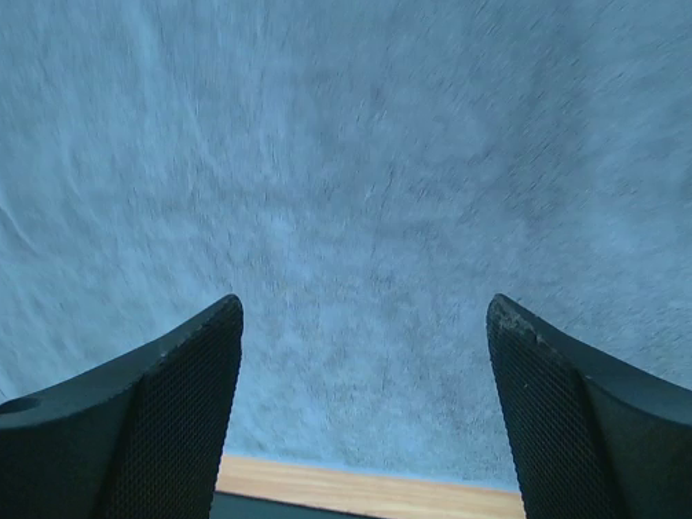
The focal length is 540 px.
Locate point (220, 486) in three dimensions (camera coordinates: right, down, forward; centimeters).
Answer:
(-9.3, 16.9, 40.5)

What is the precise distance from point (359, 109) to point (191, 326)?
0.558 feet

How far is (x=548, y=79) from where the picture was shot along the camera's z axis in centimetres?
22.4

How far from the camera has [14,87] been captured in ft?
1.120

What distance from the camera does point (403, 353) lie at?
0.983 feet

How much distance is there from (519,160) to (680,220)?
7.4 cm

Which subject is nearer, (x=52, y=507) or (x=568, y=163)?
(x=52, y=507)

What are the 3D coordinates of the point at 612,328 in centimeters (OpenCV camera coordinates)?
(13.0, 3.4, 25.4)

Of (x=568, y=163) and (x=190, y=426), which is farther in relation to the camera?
(x=568, y=163)

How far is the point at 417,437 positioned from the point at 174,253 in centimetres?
18.6

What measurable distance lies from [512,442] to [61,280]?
0.357 meters

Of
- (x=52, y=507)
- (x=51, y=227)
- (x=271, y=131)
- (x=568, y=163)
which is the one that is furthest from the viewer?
(x=51, y=227)

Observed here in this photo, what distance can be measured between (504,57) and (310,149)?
10.6 centimetres

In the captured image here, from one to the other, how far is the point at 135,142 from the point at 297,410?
7.64 inches

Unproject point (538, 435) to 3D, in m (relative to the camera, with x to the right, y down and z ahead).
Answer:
(0.039, 0.036, 0.107)

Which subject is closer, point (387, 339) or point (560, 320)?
point (560, 320)

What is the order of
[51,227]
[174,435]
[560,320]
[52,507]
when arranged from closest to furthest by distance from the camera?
[52,507] < [174,435] < [560,320] < [51,227]

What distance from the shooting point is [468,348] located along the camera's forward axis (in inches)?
11.31

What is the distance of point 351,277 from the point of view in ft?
0.972

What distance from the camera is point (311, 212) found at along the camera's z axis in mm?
291

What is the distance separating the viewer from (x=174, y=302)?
0.353m

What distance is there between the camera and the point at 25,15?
319mm

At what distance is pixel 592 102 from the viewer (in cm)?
22.1
